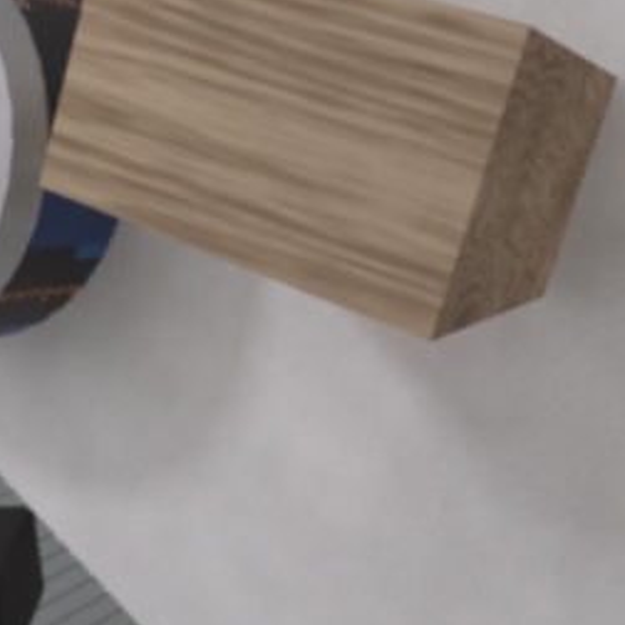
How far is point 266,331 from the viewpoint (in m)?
0.205

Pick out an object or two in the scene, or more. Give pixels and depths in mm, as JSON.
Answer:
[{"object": "block", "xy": [323, 130], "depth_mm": 130}]

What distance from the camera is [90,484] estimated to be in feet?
0.746

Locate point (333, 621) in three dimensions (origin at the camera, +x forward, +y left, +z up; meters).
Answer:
(0.206, -0.004, -0.059)

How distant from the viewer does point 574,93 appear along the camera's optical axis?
14.8cm

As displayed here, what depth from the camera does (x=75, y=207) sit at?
19.7 cm

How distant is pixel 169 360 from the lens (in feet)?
0.708

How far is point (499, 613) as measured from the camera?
191mm

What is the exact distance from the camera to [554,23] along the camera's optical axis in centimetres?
17.5

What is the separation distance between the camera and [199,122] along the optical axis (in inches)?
5.42
